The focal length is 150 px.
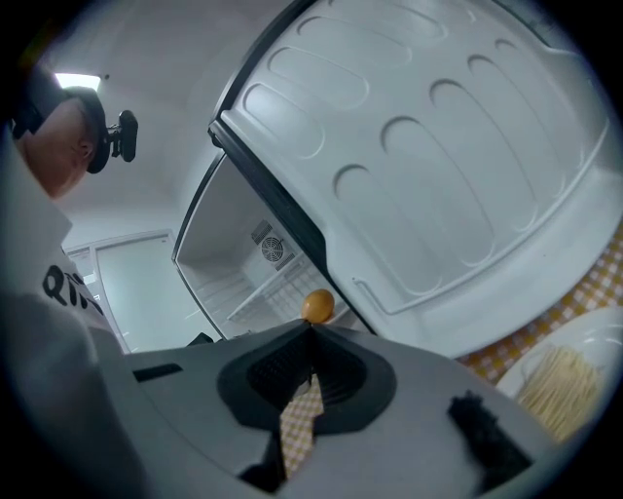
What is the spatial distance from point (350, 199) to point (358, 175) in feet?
0.072

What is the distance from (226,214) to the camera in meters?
0.359

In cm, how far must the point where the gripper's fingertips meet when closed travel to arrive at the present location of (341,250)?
6.1

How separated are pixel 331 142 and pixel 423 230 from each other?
11.3 centimetres

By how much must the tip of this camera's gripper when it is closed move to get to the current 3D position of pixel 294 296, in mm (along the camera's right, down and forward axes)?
(-55, 112, 384)

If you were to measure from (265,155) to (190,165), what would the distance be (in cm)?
205.2

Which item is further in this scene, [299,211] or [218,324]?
[218,324]

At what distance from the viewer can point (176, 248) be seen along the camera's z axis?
334 mm

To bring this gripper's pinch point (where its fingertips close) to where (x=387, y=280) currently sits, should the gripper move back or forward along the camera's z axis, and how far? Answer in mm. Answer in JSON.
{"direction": "forward", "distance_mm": 30}

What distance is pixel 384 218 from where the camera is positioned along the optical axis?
12.0 cm

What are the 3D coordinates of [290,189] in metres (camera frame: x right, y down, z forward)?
(-0.023, -0.062, 0.147)

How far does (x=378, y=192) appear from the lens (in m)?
0.115

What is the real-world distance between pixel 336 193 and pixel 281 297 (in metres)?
0.459

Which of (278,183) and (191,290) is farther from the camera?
(191,290)

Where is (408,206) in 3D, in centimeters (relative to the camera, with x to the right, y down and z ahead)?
(8.0, -3.6, 10.8)

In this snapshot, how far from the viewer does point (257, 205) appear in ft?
1.377

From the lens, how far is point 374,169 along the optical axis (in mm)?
110

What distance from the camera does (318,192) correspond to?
13.8cm

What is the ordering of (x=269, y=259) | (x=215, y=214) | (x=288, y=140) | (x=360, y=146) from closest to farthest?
(x=360, y=146) < (x=288, y=140) < (x=215, y=214) < (x=269, y=259)

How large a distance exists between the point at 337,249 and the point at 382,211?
5.3cm

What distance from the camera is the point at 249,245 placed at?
502mm

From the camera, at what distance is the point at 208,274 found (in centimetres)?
41.2

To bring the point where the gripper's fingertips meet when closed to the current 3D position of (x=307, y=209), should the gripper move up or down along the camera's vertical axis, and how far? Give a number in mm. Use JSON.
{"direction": "up", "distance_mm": 93}

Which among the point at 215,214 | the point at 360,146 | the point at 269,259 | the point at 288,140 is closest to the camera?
the point at 360,146

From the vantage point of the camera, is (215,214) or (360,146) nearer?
(360,146)

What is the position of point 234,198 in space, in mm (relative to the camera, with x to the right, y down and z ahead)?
(-196, -127, 331)

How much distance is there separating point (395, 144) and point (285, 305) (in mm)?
530
